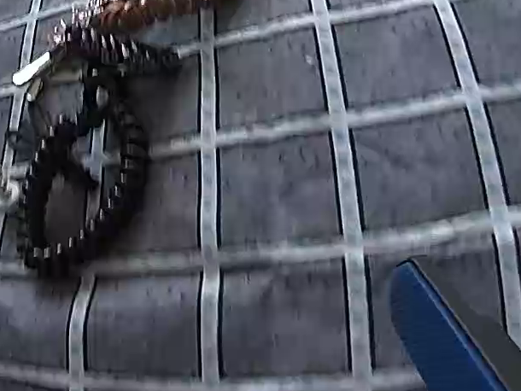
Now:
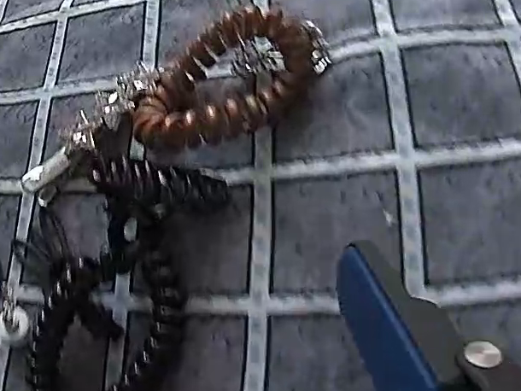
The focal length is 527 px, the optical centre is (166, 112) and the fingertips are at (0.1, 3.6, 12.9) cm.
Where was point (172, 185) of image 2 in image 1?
[134, 59]
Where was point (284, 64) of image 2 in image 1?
out of view
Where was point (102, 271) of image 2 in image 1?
[78, 125]
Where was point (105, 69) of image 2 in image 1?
out of view
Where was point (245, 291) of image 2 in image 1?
[197, 131]
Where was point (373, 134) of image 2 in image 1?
[294, 3]
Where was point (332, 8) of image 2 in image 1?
out of view
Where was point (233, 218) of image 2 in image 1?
[184, 78]
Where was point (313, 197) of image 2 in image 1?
[248, 55]
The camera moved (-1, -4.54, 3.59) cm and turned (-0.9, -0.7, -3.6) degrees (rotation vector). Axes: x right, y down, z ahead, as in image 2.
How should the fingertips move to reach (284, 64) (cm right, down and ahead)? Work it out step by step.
In image 1: out of view, so can't triangulate
Estimated depth ~ 16.1 cm
Right of the camera = (x - centre x) * depth / focal length = (284 - 166) * 16.1 / 527 = 3.6 cm
Down from the camera = (y - centre y) * depth / focal length = (64 - 112) * 16.1 / 527 = -1.5 cm
Offset = (right, down, depth) - fingertips = (3.6, -1.5, 16.1) - (0.1, 3.6, 12.9) = (3.5, -5.1, 3.2) cm
Between the fingers? no
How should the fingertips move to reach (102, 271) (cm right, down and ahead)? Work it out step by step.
In image 1: (78, 125)
Lens distortion: small
Without the rotation = (78, 125) rotated by (0.9, 0.7, 3.6) degrees = (84, 111)
Disparity in y = 111 - 271 = -160 px
Pixels from centre = 111 - 112 = -1 px
Depth = (focal length * move down - pixels from centre * move ahead) / disparity = (527 * (-4.54) - (-1) * 3.59) / (-160) = (-2392.58 - (-3.59)) / (-160) = -2388.99 / (-160) = 14.9 cm
Right of the camera = (x - centre x) * depth / focal length = (102 - 166) * 14.9 / 527 = -1.8 cm
Down from the camera = (y - centre y) * depth / focal length = (271 - 112) * 14.9 / 527 = 4.5 cm
Offset = (right, down, depth) - fingertips = (-1.8, 4.5, 14.9) - (0.1, 3.6, 12.9) = (-1.9, 0.9, 2.0) cm
Between the fingers? no
